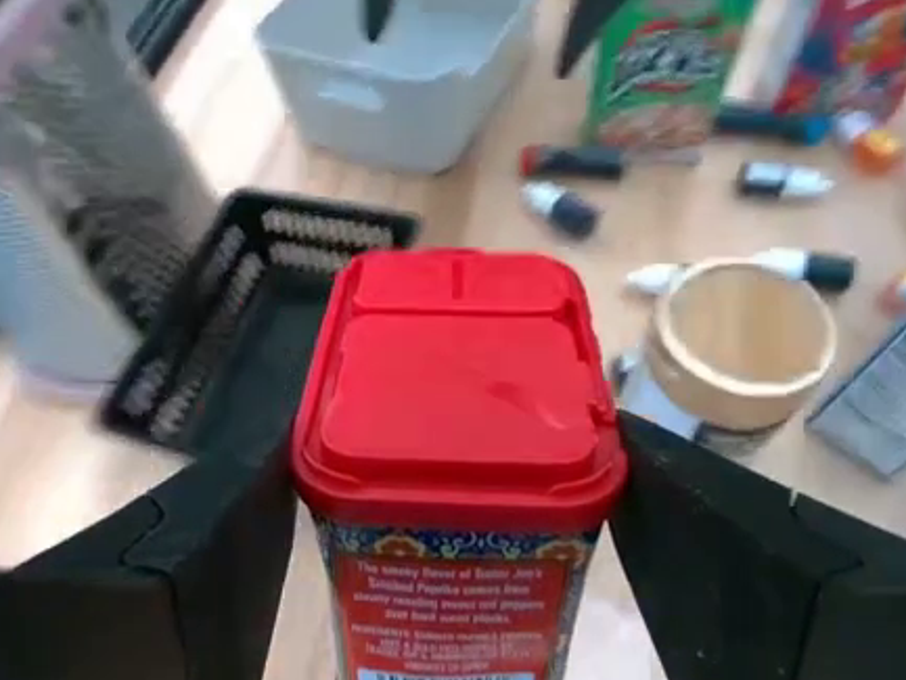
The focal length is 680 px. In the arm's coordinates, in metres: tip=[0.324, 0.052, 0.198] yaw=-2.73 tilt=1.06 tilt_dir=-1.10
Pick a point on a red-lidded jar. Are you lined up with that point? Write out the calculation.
Red-lidded jar: pixel (461, 461)
Going straight down, the gripper lands at: (453, 446)
Gap right in the picture ≈ 0.001 m
Gap up in the picture ≈ -0.015 m
Picture right, in the arm's axes = (cos(yaw), sin(yaw)) = (cos(-2.73), sin(-2.73)) = (-0.916, -0.400)
Picture up, in the arm's axes = (-sin(yaw), cos(yaw)) = (0.400, -0.916)
Move = gap right × picture right + gap up × picture up = 0.001 × (-0.916, -0.400) + (-0.015) × (0.400, -0.916) = (-0.007, 0.013) m
Target = tip + move = (0.324, 0.052) + (-0.007, 0.013) = (0.317, 0.065) m
Length of the move = √((-0.007)² + 0.013²) = 0.015 m
Lined up (within 0.02 m)? 0.015 < 0.02, so yes
